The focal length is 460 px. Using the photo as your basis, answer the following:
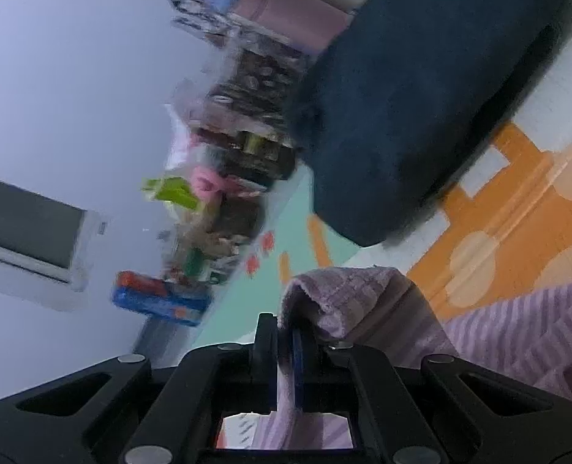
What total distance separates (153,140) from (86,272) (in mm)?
711

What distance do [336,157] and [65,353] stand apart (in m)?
1.83

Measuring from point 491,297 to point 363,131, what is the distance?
0.16m

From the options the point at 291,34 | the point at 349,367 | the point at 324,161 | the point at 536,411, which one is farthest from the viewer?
the point at 291,34

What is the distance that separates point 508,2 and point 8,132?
1.49 metres

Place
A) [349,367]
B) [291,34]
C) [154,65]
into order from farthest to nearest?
[154,65] > [291,34] > [349,367]

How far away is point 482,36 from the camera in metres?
0.25

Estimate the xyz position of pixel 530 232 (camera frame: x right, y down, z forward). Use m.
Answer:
(0.140, 0.001, 0.236)

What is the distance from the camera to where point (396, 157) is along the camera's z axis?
0.992 ft

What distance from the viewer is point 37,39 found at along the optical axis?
3.582 feet

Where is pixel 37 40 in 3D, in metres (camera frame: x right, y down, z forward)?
(-0.720, -0.550, 1.092)

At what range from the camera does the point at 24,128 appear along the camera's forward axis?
50.00 inches

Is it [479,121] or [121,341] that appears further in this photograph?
[121,341]

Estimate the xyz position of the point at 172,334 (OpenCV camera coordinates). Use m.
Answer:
(-0.481, 0.437, 1.862)

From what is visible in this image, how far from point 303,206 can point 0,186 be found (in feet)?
4.92

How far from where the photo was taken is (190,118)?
2.267 ft

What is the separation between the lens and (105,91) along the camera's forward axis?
4.028ft

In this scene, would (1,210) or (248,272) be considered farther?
(1,210)

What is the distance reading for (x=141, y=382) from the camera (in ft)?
0.27

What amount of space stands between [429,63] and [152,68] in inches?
42.63

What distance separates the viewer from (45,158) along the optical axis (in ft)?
4.44

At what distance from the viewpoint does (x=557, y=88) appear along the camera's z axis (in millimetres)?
241

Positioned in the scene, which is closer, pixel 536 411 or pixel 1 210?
pixel 536 411
